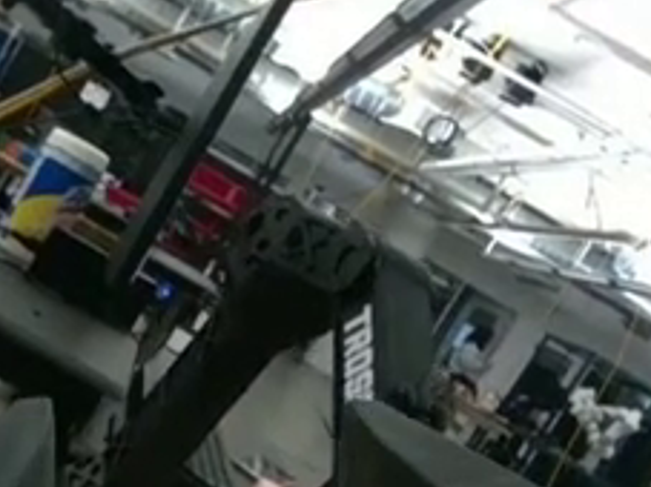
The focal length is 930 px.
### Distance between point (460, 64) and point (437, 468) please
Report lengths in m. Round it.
4.7 m

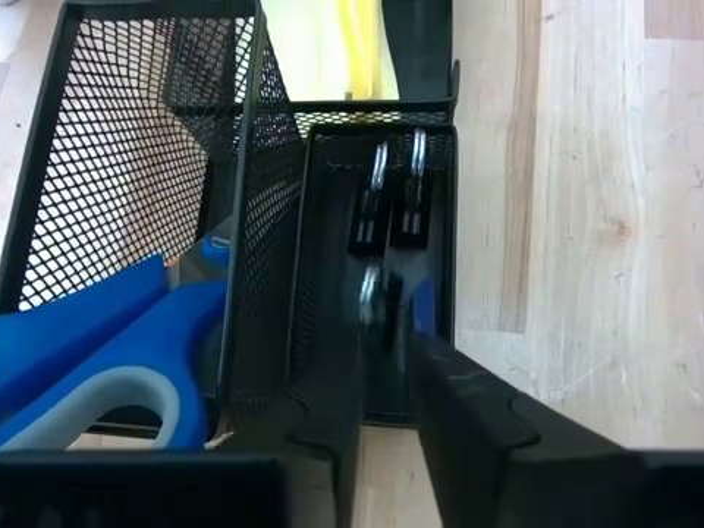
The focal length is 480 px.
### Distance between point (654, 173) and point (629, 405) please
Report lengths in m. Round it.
0.1 m

